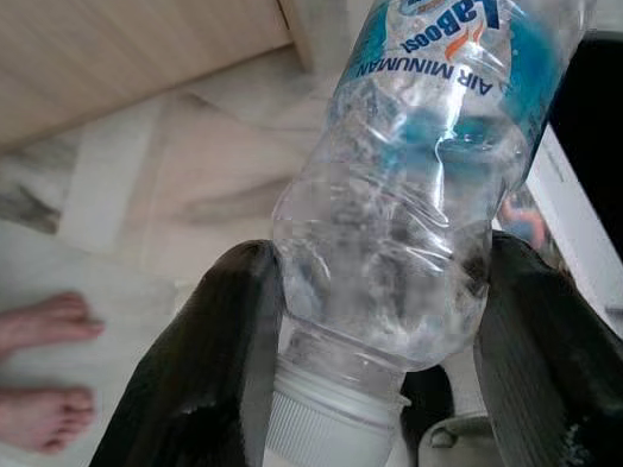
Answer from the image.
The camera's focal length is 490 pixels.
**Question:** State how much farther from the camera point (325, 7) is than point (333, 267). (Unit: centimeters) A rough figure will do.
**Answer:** about 69cm

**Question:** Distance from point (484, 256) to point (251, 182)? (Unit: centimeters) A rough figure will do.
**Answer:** about 68cm

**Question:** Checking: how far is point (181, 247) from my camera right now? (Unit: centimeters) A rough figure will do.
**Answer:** about 75cm

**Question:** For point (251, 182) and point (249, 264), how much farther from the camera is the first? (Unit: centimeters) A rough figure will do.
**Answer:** about 66cm

